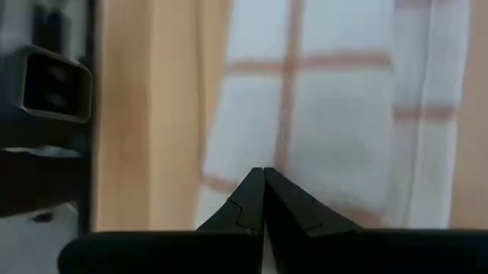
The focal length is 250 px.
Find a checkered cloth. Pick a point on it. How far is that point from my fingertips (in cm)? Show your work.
Where the fingertips would meet: pixel (267, 180), depth: about 10.9 cm
Checkered cloth: pixel (380, 138), depth: about 11.4 cm
Ahead = object depth - fingertip depth = 11.4 - 10.9 = 0.5 cm
Right of the fingertips: about 5.3 cm
Down from the fingertips: about -1.8 cm
Straight-line distance = sqrt(ahead^2 + right^2 + down^2) = sqrt(0.5^2 + 5.3^2 + (-1.8)^2) = 5.6 cm
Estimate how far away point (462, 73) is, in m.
0.109
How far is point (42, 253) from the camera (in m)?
0.187
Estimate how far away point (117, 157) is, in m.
0.170
